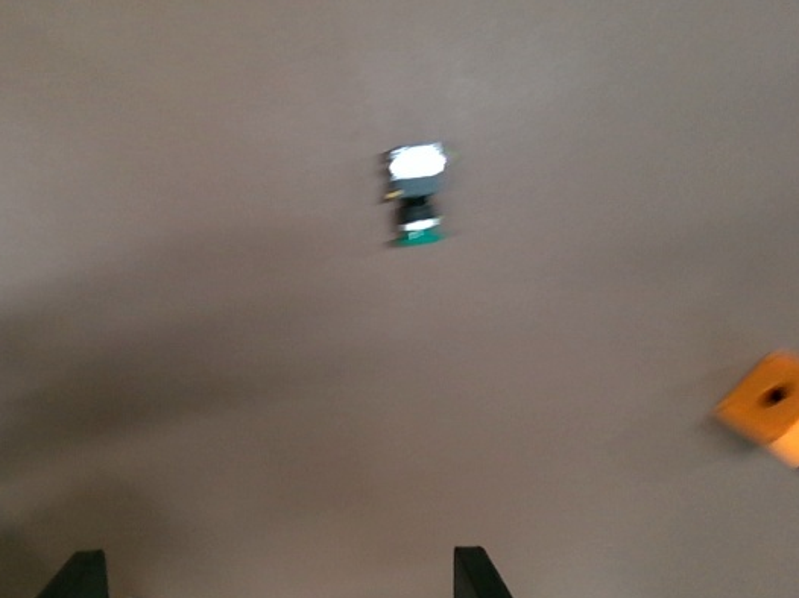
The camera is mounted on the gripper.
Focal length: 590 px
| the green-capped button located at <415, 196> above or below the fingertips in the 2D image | above |
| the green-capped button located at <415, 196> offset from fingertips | 9.1 cm right, 14.0 cm up, 32.5 cm forward |
